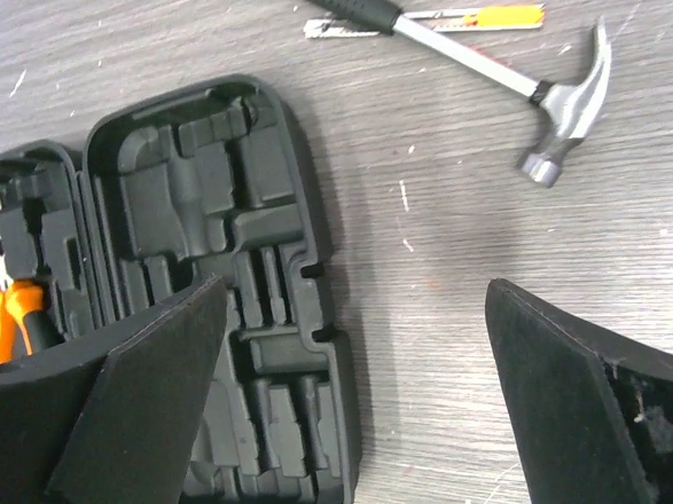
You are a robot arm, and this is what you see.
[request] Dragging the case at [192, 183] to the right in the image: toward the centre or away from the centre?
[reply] Toward the centre
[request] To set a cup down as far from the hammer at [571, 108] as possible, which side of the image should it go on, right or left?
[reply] Left
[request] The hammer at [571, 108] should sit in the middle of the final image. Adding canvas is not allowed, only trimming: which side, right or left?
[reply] Left
